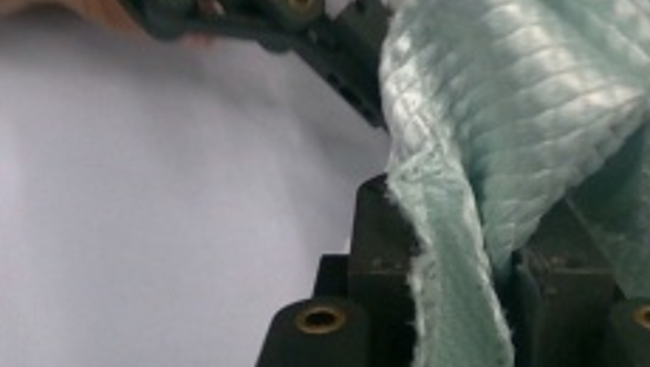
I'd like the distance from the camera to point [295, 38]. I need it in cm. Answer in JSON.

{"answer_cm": 12.0}

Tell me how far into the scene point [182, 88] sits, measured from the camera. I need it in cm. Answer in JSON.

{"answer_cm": 17.8}

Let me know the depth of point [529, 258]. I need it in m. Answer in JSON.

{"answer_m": 0.074}

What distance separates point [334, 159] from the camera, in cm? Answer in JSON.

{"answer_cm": 15.6}

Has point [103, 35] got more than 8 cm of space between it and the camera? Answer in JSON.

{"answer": true}

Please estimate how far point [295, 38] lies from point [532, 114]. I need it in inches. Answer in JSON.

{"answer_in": 2.3}

